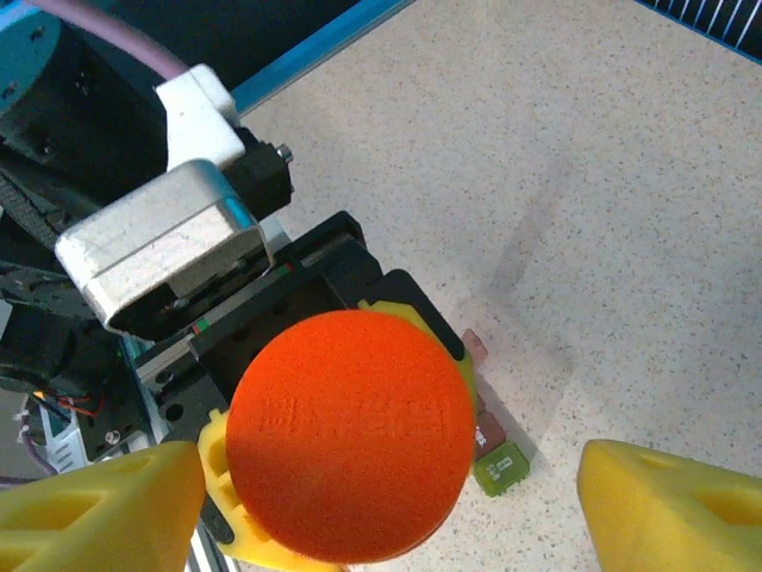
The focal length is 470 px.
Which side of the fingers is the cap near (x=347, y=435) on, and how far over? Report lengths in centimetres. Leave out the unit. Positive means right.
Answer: -0.8
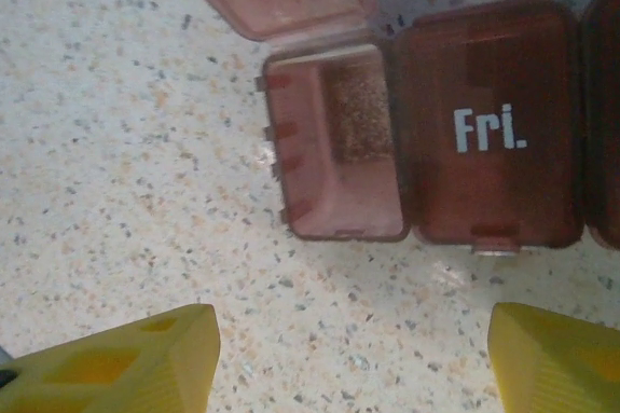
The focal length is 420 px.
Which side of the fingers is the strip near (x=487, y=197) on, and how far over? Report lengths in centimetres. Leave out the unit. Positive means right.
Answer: +2.2
